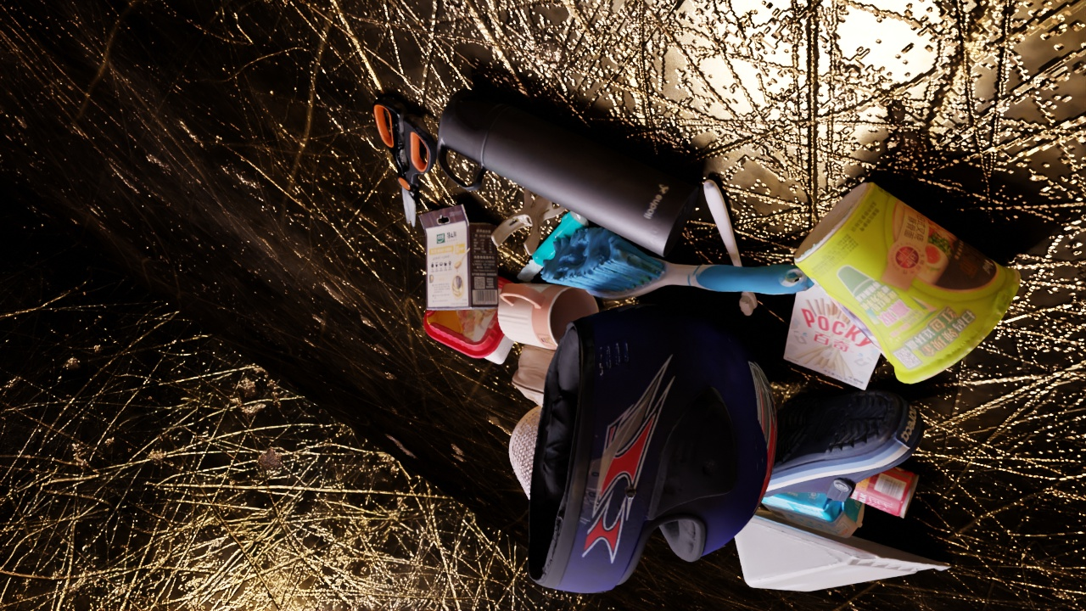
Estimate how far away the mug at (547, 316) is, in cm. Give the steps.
Edge pixels: (498, 297), (598, 311)
True size across the view ≈ 12.6 cm
Size in pixels = √((598 − 498)² + (311 − 297)²) = 101 px
Focal length ≈ 780 px
Depth = focal length × true size ÷ size in pixels = 780 × 12.6 ÷ 101 = 97.3 cm
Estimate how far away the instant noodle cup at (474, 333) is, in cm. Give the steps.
Edge pixels: (423, 318), (514, 342)
True size across the view ≈ 13.2 cm
Size in pixels = √((514 − 423)² + (342 − 318)²) = 94 px
Depth = focal length × true size ÷ size in pixels = 780 × 13.2 ÷ 94 = 109.5 cm
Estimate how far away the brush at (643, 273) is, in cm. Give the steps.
Edge pixels: (554, 244), (802, 290)
True size across the view ≈ 24.7 cm
Size in pixels = √((802 − 554)² + (290 − 244)²) = 252 px
Depth = focal length × true size ÷ size in pixels = 780 × 24.7 ÷ 252 = 76.5 cm
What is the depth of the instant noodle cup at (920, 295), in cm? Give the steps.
Edge pixels: (836, 204), (977, 345)
True size across the view ≈ 14.8 cm
Size in pixels = √((977 − 836)² + (345 − 204)²) = 199 px
Depth = focal length × true size ÷ size in pixels = 780 × 14.8 ÷ 199 = 58.0 cm
